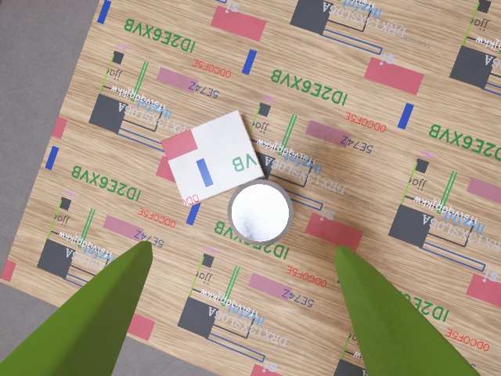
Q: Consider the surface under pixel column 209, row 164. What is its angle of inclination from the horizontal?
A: ~0°
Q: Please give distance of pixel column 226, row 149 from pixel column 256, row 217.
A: ~12 cm
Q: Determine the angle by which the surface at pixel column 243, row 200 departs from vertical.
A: ~90°
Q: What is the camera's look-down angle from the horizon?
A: ~85°
